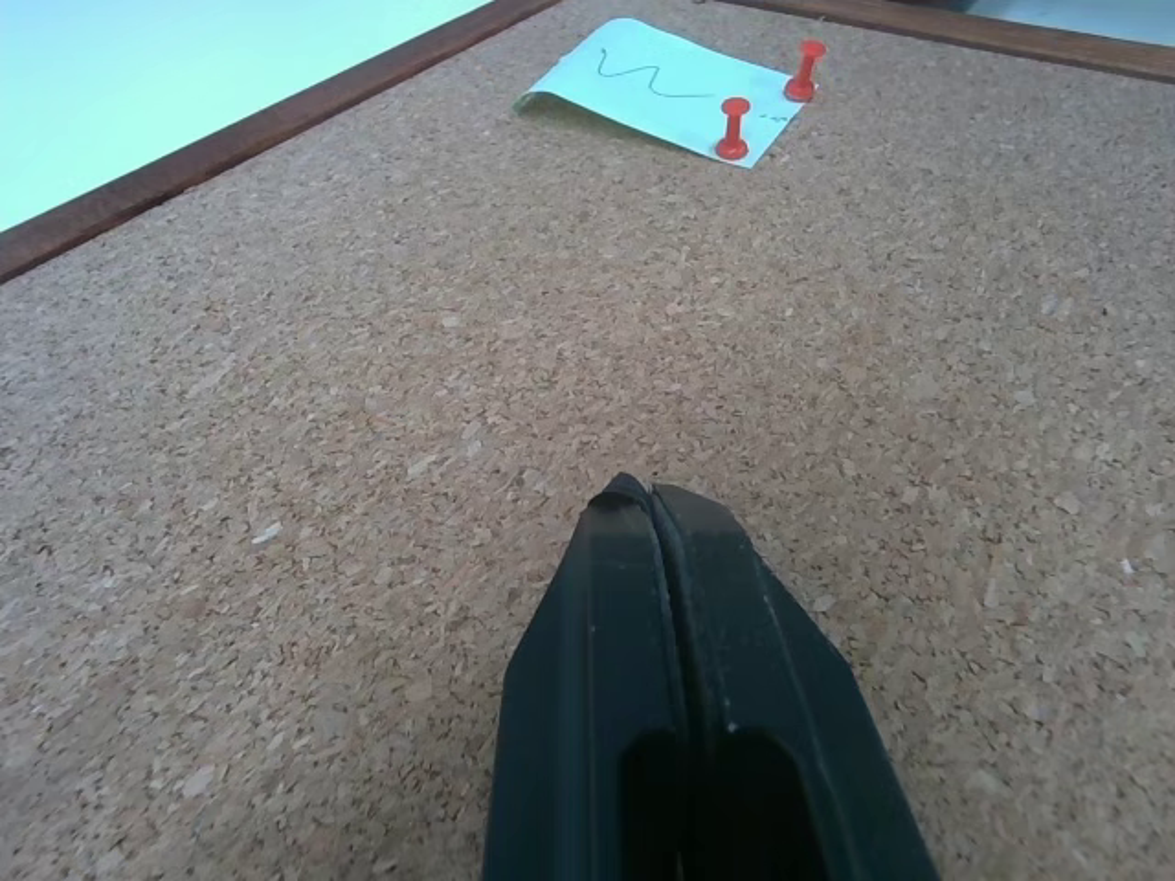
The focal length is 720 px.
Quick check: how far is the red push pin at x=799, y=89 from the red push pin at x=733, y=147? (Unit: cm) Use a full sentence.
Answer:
The distance from the red push pin at x=799, y=89 to the red push pin at x=733, y=147 is 3.7cm.
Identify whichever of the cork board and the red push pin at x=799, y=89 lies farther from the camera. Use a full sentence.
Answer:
Of the cork board and the red push pin at x=799, y=89, the more remote from the camera is the red push pin.
